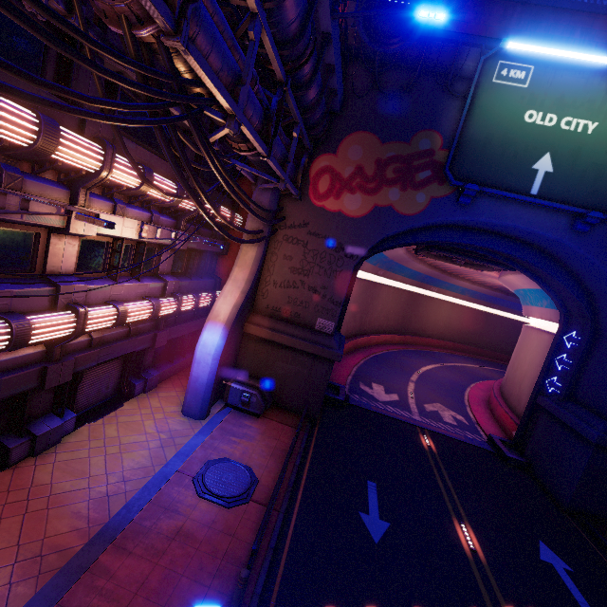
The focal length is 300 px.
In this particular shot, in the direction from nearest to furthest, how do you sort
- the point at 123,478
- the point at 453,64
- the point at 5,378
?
the point at 5,378, the point at 123,478, the point at 453,64

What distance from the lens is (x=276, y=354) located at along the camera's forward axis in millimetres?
16016

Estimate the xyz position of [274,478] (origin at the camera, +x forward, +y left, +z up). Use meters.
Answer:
(11.12, 1.06, -6.41)

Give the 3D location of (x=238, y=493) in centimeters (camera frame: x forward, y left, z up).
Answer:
(988, 212, -619)

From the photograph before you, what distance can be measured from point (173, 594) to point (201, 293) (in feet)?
40.1

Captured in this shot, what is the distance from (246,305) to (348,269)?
5.48 m

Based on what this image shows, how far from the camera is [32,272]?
8.34 meters

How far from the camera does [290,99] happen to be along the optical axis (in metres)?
10.1

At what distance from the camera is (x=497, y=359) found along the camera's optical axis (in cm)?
5300

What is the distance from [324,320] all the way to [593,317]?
14177mm

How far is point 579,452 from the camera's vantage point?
14.5 m

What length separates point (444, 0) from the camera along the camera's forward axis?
15.3m

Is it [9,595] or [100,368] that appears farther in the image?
[100,368]

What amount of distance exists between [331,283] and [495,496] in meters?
12.5

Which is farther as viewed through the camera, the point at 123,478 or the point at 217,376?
the point at 217,376

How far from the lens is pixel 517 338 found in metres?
53.2

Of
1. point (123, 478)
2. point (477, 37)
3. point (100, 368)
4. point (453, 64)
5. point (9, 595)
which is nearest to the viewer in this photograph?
point (9, 595)

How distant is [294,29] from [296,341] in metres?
11.8

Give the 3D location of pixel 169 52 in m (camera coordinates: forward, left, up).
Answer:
(5.37, 2.37, 4.44)

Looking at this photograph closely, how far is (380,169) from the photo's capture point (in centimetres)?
1466

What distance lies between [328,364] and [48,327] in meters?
11.3

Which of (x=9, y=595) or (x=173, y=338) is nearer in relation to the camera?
(x=9, y=595)

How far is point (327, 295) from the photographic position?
1570 cm
